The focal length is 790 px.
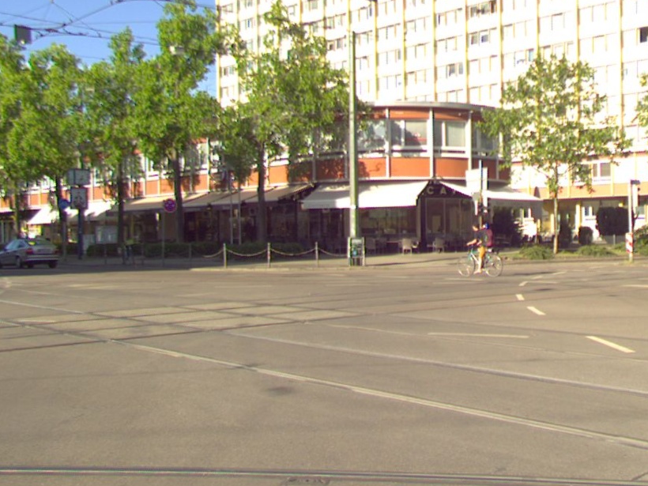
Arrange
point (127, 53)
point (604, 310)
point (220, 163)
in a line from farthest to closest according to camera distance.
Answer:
point (127, 53) > point (220, 163) > point (604, 310)

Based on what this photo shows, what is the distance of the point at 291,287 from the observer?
1356cm

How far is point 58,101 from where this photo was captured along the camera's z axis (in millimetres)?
59792

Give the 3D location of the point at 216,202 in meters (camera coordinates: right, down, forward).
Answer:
(-7.25, -2.75, 56.67)

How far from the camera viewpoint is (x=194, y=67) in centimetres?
4776

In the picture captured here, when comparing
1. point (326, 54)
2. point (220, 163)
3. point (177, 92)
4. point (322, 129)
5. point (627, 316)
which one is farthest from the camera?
point (220, 163)

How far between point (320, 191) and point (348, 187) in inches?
59.0

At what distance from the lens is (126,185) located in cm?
6320

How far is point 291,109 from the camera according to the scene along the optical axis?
4049 centimetres

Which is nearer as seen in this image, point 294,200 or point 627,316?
point 627,316

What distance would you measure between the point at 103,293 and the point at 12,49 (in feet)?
178

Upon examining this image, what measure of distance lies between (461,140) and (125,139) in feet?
72.3

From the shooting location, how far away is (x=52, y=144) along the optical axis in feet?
193

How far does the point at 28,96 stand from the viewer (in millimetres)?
58454

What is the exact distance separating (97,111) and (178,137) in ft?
27.3

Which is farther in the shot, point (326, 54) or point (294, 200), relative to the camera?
point (294, 200)

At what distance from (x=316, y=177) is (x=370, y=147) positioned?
3493mm

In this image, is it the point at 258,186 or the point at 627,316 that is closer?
the point at 627,316

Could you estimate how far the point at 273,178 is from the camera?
46.9 meters

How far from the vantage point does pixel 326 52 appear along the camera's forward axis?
136 feet

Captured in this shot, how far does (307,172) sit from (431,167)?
7.47m

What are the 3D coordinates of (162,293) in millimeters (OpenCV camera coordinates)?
(-2258, 702, 11870)

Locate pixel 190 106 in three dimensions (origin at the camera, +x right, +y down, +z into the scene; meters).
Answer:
(-6.44, -6.60, 40.55)
